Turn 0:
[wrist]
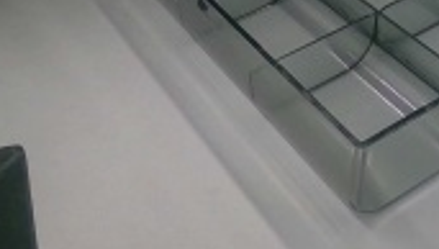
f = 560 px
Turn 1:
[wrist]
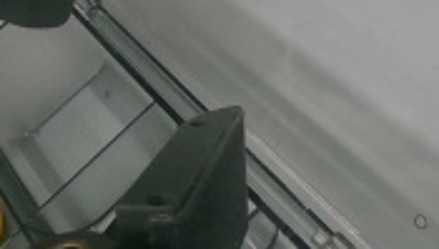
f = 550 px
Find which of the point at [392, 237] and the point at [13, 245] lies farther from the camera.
the point at [13, 245]
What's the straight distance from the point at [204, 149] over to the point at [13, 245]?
approximately 0.152m
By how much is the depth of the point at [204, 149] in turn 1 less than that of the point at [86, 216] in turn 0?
0.120m
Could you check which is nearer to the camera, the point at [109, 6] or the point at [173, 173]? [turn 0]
the point at [173, 173]
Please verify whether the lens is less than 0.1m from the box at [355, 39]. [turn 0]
no
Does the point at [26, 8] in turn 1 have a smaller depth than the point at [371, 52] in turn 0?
yes
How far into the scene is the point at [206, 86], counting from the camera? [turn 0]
approximately 0.242m
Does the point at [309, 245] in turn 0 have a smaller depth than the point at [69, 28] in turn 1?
yes
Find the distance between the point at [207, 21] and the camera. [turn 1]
approximately 0.241m
